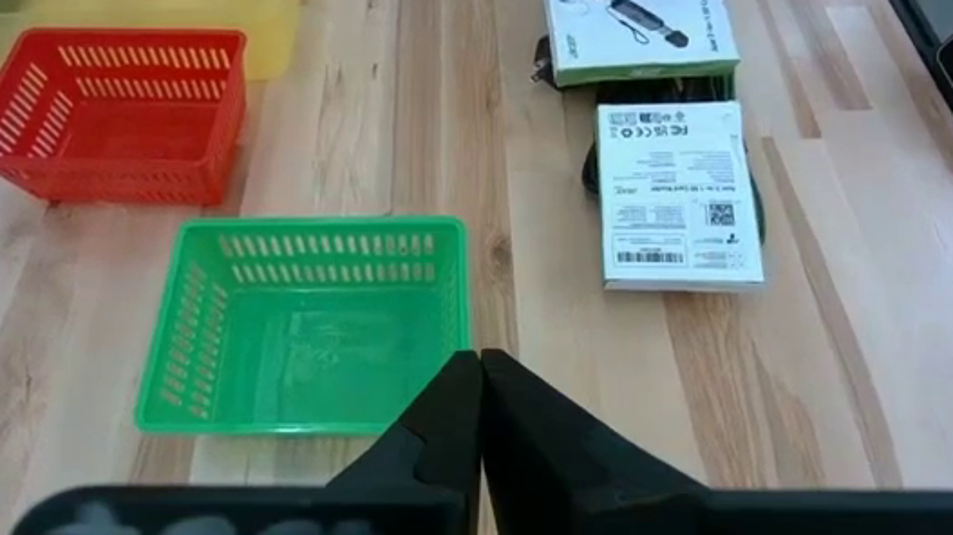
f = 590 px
(1) Suppose a camera move to centre the red basket at pixel (107, 123) is too large. Which side of centre will the red basket at pixel (107, 123) end up on, right or left?
Solution: right
(2) Drag the green bin at pixel (311, 329) horizontally toward the nearest side edge of the frame. Which of its sides is at the back, right or left?
Solution: right
(3) Turning the image 90 degrees counterclockwise, in which half would the red basket at pixel (107, 123) land, bottom or top?
Solution: bottom
